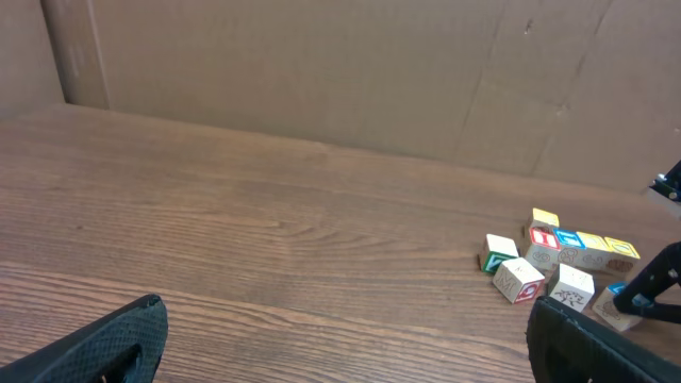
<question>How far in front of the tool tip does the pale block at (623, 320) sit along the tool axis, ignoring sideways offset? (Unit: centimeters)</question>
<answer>The remaining forward travel before the fingers are even with the pale block at (623, 320) is 16.9 centimeters.</answer>
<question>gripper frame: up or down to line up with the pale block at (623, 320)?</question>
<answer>In the tool frame, pointing straight at the pale block at (623, 320) requires the gripper to move down.</answer>
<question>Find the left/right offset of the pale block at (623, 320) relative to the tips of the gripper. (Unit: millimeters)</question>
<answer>Compared with the fingertips, the pale block at (623, 320) sits off to the side by 269 millimeters to the right.</answer>
